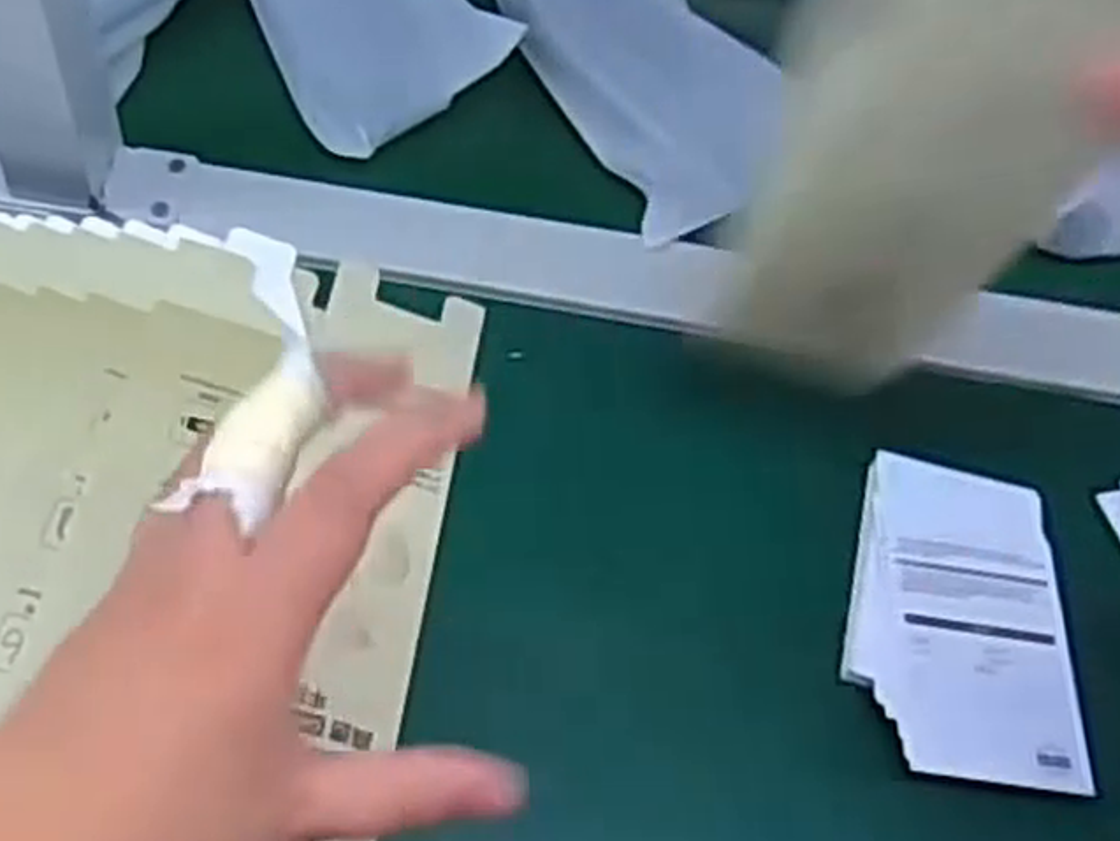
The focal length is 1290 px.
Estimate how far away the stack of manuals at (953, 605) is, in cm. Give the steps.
Edge pixels: (962, 470), (964, 782)
True size ≈ 10.2 cm
Apparent size = √((964 - 962)² + (782 - 470)²) = 312 px
Distance from the camera = focal length · true size / apparent size = 1290 · 10.2 / 312 = 42.2 cm
